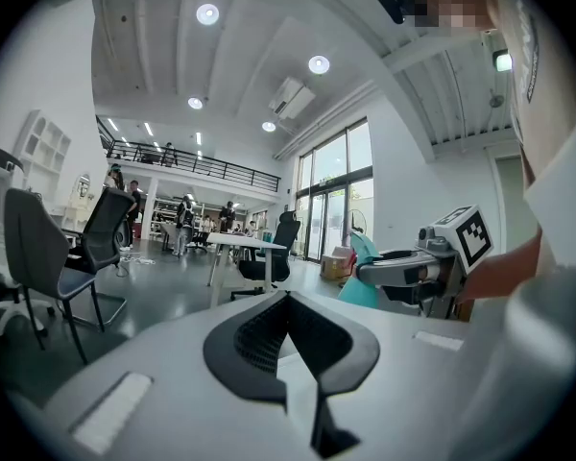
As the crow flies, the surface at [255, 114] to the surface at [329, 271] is 6.0 metres.
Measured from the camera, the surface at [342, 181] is 3.9 metres away.
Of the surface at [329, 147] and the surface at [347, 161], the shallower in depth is the surface at [347, 161].
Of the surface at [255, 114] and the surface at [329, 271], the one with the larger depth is the surface at [255, 114].
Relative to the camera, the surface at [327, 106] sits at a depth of 3.7 metres.
